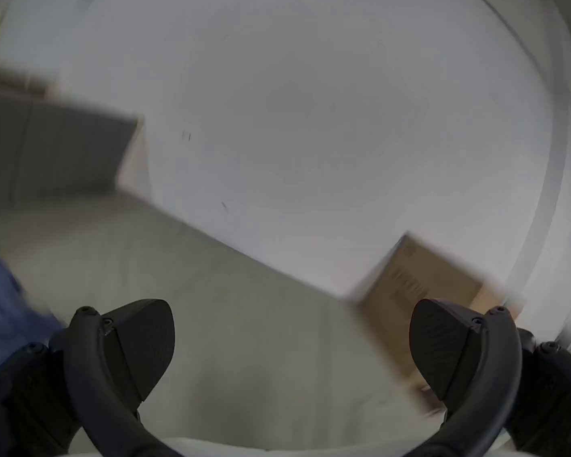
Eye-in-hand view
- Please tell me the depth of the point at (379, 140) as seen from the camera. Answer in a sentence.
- The estimated depth of the point at (379, 140) from the camera is 102 cm.
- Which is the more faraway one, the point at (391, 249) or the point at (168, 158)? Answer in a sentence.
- Between the point at (391, 249) and the point at (168, 158), the more distant from the lens is the point at (391, 249).
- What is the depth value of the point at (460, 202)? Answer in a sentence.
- From the viewpoint of this photo, the point at (460, 202) is 114 cm away.
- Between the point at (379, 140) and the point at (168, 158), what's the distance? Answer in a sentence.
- The real-world distance between the point at (379, 140) and the point at (168, 158) is approximately 104 cm.
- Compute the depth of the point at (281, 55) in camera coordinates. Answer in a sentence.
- The scene depth at the point at (281, 55) is 88 cm.
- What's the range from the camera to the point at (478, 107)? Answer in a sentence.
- The distance from the camera to the point at (478, 107) is 96 cm.
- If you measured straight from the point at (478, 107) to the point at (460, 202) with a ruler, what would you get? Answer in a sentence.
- The 3D distance between the point at (478, 107) and the point at (460, 202) comes to 63 cm.
